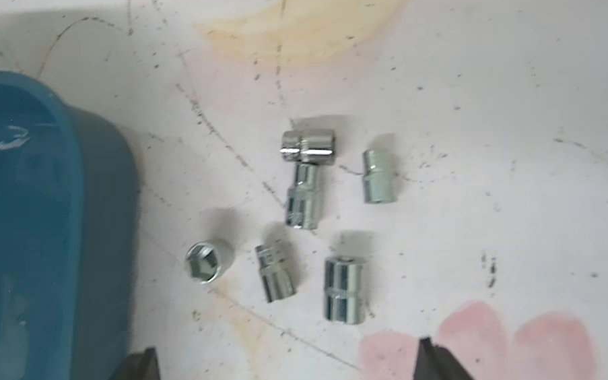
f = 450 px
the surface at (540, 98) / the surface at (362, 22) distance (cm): 9.1
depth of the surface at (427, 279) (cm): 22.6
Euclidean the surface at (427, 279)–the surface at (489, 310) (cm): 2.9
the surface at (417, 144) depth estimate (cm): 22.5
